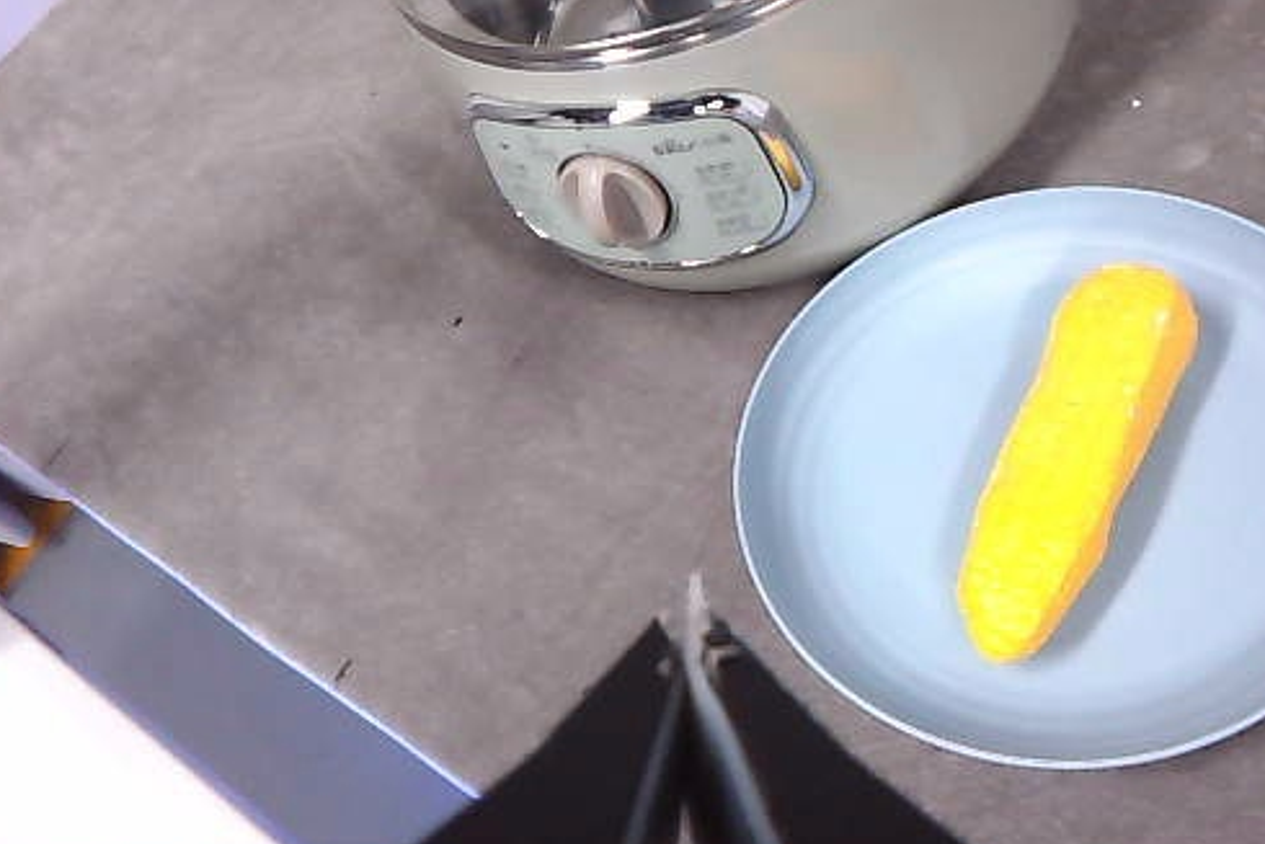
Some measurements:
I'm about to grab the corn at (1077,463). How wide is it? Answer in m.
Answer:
Probably around 0.037 metres.
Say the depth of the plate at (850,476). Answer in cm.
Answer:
40.1 centimetres from the camera.
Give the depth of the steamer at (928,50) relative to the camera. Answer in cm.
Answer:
Close to 36.7 centimetres.
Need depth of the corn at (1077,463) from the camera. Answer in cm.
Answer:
34.0 centimetres or so.
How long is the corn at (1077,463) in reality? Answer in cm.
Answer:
13.0 centimetres.
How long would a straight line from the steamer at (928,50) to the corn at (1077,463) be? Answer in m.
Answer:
It comes to 0.138 metres.
